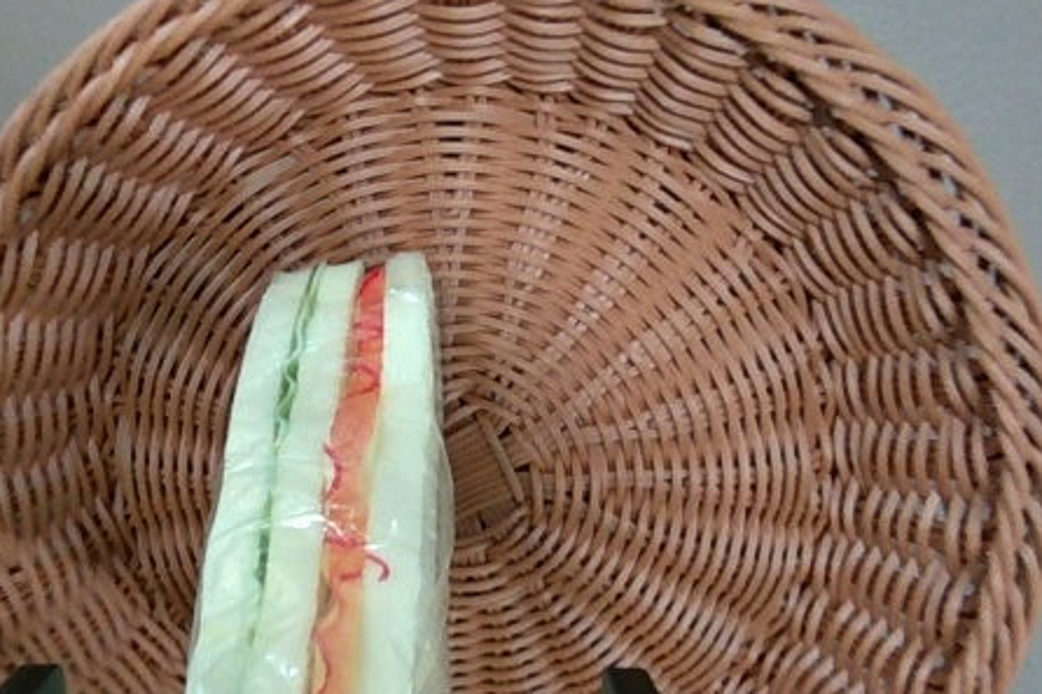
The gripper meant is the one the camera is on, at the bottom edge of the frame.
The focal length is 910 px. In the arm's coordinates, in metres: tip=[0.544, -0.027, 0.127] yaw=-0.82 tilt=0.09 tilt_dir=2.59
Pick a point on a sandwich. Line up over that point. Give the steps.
Sandwich: at (321, 590)
Where the gripper would land: (362, 610)
Gap right in the image: about -0.009 m
Gap up in the image: about 0.003 m
Image right, in the arm's axes = (cos(yaw), sin(yaw)) = (cos(-0.82), sin(-0.82)) = (0.682, -0.731)
Image up, in the arm's axes = (-sin(yaw), cos(yaw)) = (0.731, 0.682)
Move = gap right * image right + gap up * image up = -0.009 * (0.682, -0.731) + 0.003 * (0.731, 0.682) = (-0.004, 0.009) m
New position = tip + move = (0.544, -0.027) + (-0.004, 0.009) = (0.540, -0.018) m
Distance to move = sqrt((-0.004)^2 + 0.009^2) = 0.010 m
Lined up already (within 0.02 m)? 0.010 < 0.02, so yes
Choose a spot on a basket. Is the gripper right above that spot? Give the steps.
Basket: at (730, 286)
Where the gripper would land: (362, 610)
Gap right in the image: about 0.093 m
Gap up in the image: about 0.062 m
Image right, in the arm's axes = (cos(yaw), sin(yaw)) = (cos(-0.82), sin(-0.82)) = (0.682, -0.731)
Image up, in the arm's axes = (-sin(yaw), cos(yaw)) = (0.731, 0.682)
Move = gap right * image right + gap up * image up = 0.093 * (0.682, -0.731) + 0.062 * (0.731, 0.682) = (0.109, -0.026) m
New position = tip + move = (0.544, -0.027) + (0.109, -0.026) = (0.653, -0.053) m
Distance to move = sqrt(0.109^2 + (-0.026)^2) = 0.112 m
Lined up (within 0.02 m)? 0.112 >= 0.02, so no
